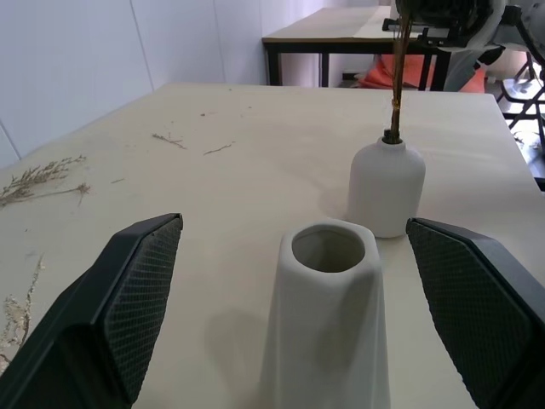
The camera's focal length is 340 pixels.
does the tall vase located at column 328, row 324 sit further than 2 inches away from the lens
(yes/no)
Yes
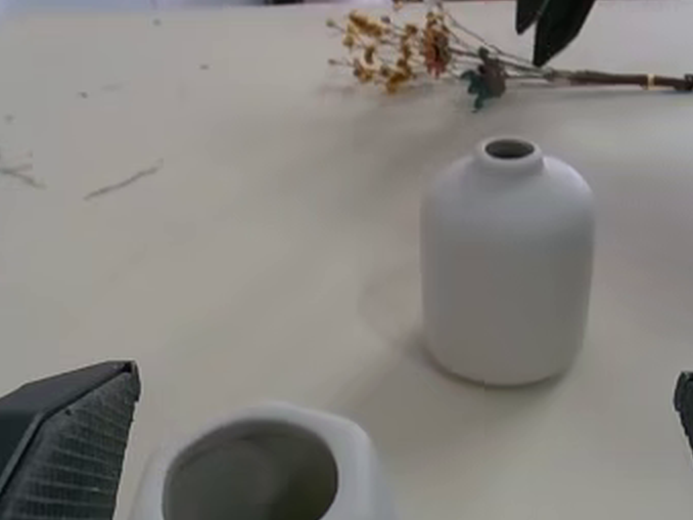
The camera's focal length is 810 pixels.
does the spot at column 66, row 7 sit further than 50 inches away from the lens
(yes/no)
No
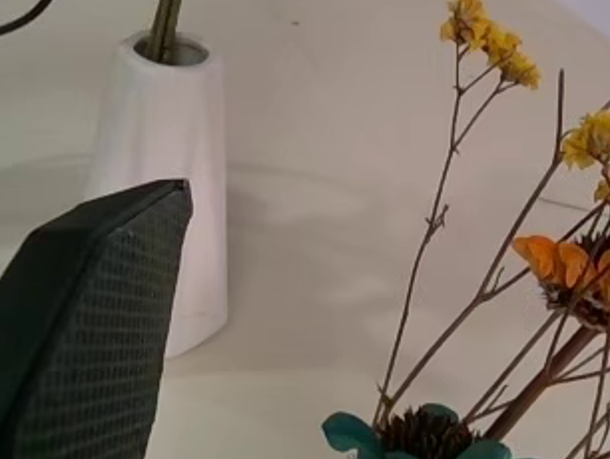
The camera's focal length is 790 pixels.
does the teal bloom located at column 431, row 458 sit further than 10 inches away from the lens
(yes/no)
No
